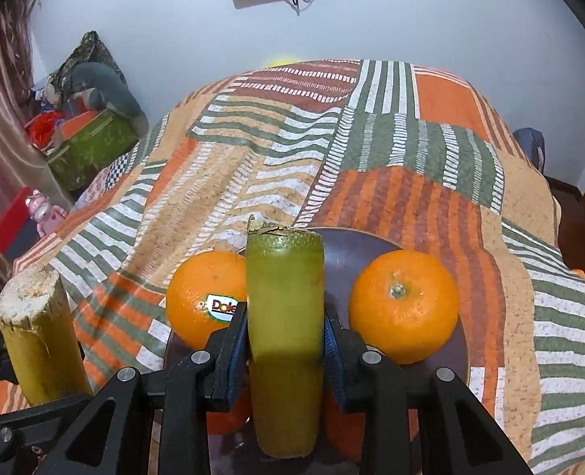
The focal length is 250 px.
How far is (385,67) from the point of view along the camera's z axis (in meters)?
0.369

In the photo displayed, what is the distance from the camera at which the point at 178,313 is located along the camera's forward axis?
0.401ft

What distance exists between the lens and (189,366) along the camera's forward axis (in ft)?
0.222

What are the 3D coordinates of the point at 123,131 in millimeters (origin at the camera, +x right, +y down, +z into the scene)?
(-986, -645, 1133)

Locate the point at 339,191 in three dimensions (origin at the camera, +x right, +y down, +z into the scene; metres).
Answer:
(0.044, -0.043, 0.229)

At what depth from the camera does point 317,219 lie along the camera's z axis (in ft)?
0.683

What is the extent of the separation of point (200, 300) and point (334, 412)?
8.7 centimetres

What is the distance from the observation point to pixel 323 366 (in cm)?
9.5

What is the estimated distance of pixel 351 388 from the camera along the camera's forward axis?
0.065 m

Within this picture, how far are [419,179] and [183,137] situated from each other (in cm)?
29.9

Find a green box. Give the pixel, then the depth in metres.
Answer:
(88,148), 0.915 metres

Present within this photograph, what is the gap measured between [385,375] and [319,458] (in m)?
0.085

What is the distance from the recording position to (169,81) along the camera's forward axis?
101.0 centimetres

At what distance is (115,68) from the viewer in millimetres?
878

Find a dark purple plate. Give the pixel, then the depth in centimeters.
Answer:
(446, 361), 11.0 centimeters

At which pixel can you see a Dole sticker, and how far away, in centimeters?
[221,308], 11.9 centimeters

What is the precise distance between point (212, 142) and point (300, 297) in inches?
10.43

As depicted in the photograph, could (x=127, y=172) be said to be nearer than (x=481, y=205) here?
No

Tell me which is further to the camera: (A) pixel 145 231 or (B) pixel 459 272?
(A) pixel 145 231

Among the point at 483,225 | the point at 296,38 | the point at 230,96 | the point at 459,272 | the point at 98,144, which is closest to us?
the point at 459,272
